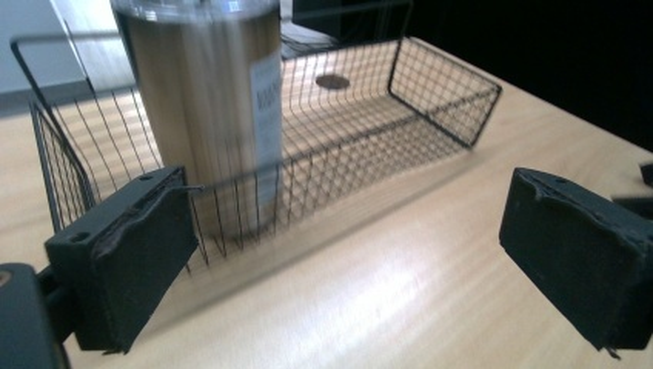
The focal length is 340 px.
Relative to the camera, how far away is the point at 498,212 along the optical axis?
0.31m

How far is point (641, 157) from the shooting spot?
0.40 meters

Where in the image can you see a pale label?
(265, 99)

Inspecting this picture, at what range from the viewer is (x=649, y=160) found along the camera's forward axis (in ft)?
1.30

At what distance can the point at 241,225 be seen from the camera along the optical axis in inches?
9.94
